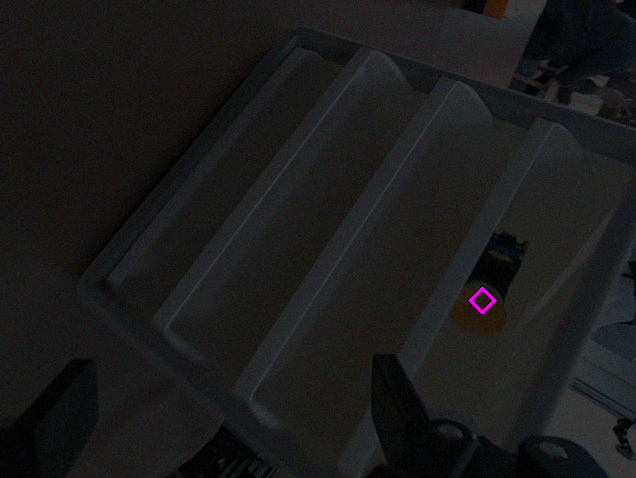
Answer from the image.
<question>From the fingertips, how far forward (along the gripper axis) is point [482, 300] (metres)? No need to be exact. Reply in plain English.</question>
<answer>0.14 meters forward.</answer>
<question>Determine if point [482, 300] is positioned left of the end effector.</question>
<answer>no</answer>
